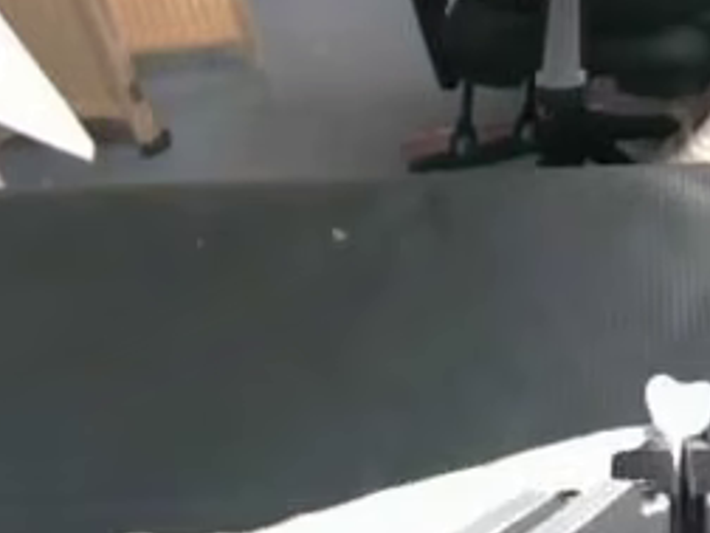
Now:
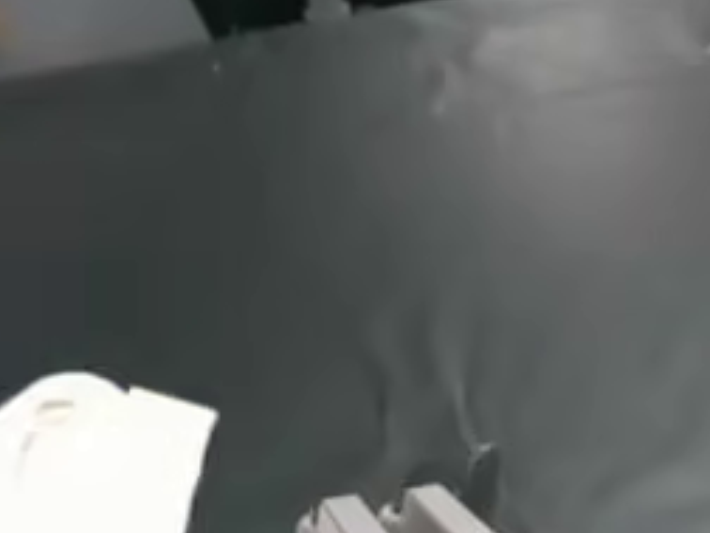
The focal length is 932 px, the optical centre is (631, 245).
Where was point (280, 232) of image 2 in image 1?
out of view
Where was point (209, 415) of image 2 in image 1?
out of view
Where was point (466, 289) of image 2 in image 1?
out of view
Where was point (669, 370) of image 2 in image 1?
out of view
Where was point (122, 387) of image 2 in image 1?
out of view
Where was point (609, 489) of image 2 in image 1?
out of view
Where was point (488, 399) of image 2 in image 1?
out of view
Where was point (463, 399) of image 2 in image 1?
out of view
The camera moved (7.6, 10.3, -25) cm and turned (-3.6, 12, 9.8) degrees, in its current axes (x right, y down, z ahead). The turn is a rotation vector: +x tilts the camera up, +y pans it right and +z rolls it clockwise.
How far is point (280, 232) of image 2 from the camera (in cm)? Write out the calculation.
Match in image 1: out of view, so can't triangulate
Estimated depth ≈ 42.0 cm
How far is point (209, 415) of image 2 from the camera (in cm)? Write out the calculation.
Match in image 1: out of view, so can't triangulate
Estimated depth ≈ 33.9 cm
